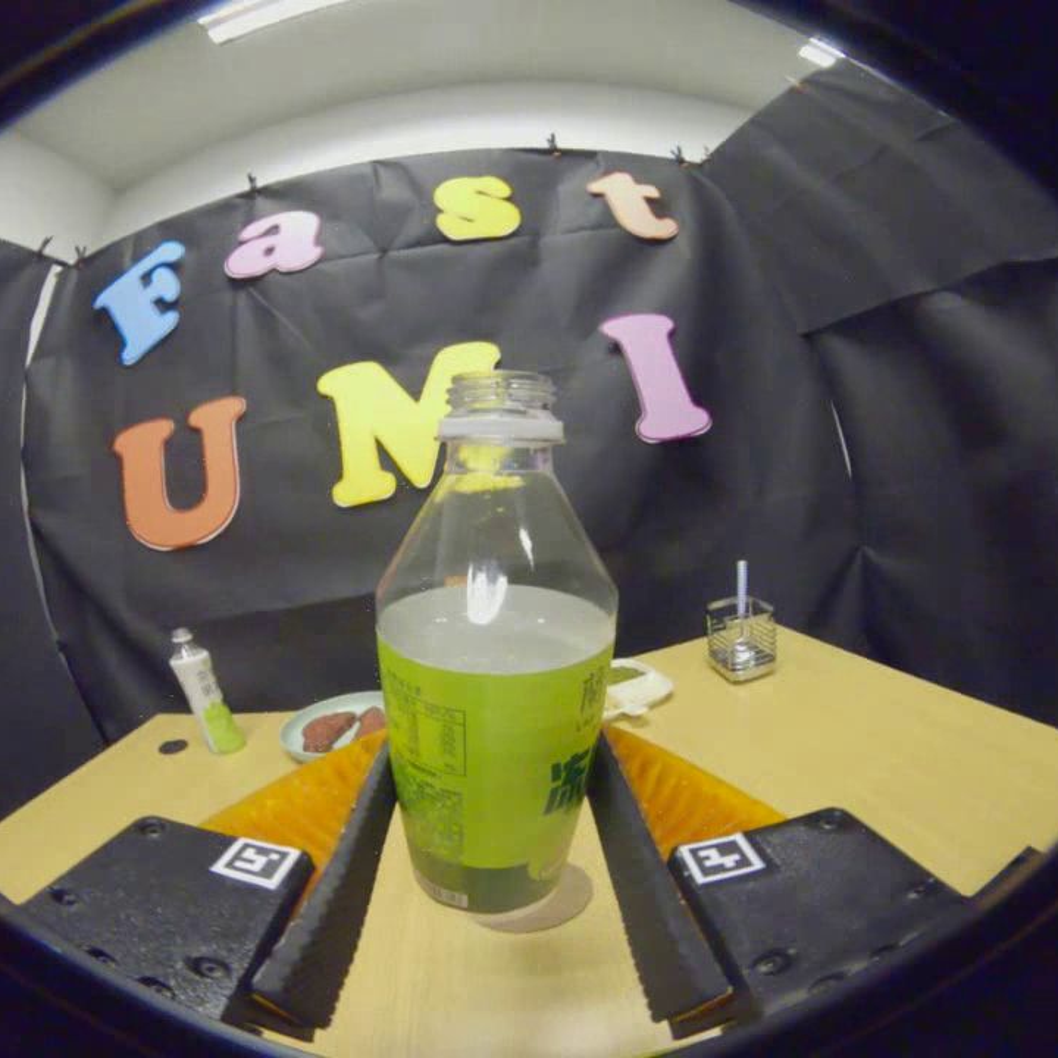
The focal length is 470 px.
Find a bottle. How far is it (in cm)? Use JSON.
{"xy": [497, 592], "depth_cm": 10.1}
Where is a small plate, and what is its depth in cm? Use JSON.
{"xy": [359, 700], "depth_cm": 68.8}
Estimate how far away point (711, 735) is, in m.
0.42
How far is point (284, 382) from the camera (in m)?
0.79
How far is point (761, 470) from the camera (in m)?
0.80
